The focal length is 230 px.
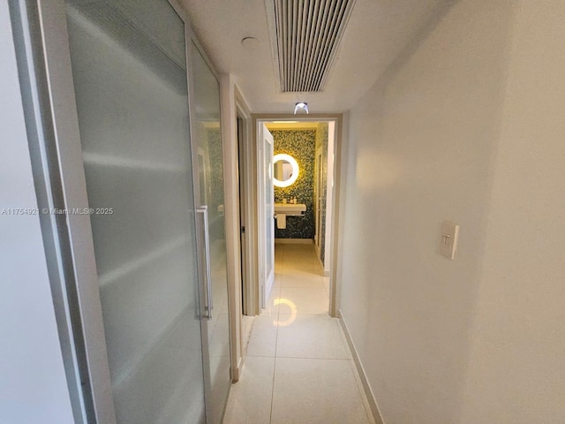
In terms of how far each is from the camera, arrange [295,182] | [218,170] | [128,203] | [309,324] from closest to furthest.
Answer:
[128,203] < [218,170] < [309,324] < [295,182]

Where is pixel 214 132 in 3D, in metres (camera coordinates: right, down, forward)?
(-0.38, -0.45, 1.30)

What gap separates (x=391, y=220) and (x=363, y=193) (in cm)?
53

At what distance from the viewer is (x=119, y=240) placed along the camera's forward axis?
22.5 inches

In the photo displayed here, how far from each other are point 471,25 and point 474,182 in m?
0.51

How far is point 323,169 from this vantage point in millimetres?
3594

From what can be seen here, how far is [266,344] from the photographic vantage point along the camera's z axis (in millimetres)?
2082

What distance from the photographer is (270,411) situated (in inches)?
59.1

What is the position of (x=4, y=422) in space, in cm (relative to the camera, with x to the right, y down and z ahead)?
(-51, 38, 42)

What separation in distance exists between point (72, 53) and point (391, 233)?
1.39 metres

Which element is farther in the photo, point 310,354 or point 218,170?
point 310,354

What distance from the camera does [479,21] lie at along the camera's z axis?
2.33 feet

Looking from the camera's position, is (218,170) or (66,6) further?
(218,170)

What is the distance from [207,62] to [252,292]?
205cm

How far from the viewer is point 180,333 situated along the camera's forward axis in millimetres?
894

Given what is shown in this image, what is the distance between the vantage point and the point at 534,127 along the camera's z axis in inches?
21.6

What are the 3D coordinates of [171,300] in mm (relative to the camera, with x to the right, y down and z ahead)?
(-401, 321, 831)

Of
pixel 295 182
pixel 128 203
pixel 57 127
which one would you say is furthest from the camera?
pixel 295 182

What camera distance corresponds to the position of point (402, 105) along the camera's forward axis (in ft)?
3.87

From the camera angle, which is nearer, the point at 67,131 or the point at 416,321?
the point at 67,131

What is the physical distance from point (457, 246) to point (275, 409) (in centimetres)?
152

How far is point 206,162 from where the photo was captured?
3.76 feet

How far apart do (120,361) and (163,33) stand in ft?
3.20
